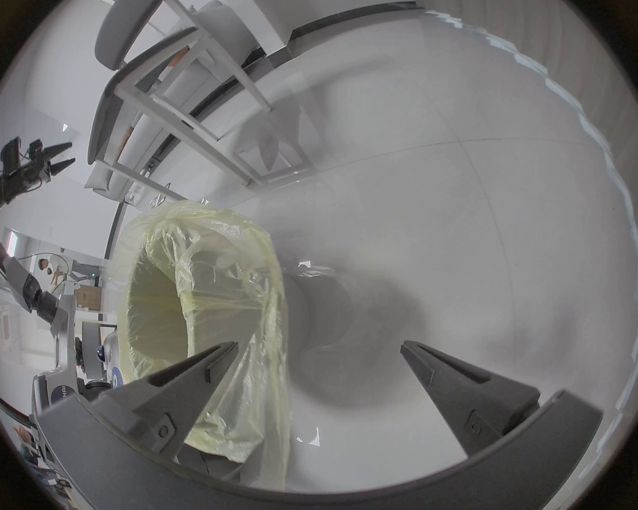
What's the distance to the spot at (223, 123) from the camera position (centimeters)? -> 75.2
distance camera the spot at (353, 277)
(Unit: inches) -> 11.9
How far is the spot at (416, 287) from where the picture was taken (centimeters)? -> 25.7
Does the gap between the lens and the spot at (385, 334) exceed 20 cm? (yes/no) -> Yes.
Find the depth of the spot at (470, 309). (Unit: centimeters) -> 21.4
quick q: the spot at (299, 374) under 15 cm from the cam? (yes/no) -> No.
